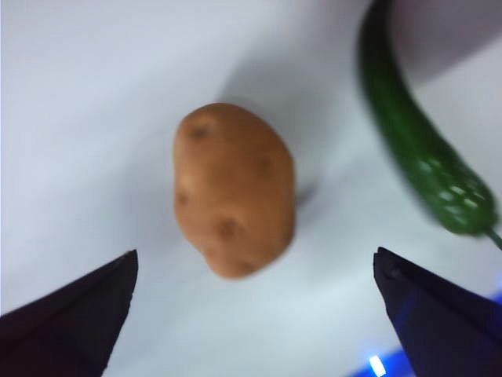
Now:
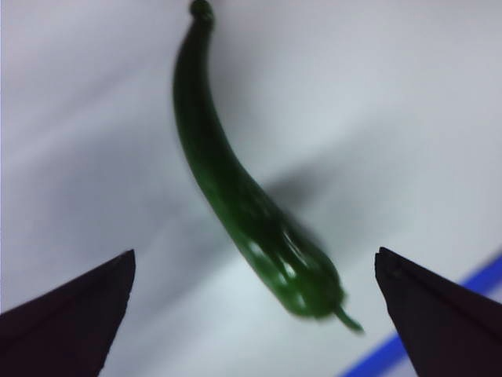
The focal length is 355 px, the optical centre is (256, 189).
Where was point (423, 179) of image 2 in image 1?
out of view
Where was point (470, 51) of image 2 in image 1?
out of view
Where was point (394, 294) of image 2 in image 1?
on the gripper
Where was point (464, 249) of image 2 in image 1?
out of view
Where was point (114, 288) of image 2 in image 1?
on the gripper
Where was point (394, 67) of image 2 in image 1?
out of view
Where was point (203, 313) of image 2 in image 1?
[364, 241]
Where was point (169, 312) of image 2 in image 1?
[335, 235]
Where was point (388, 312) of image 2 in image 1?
on the gripper
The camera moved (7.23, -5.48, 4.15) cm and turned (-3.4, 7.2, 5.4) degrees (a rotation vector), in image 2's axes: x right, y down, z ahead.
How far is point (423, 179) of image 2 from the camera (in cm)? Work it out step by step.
In image 1: out of view, so can't triangulate
Estimated depth ≈ 20.8 cm
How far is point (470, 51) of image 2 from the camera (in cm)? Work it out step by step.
In image 1: out of view, so can't triangulate
Estimated depth ≈ 20.7 cm
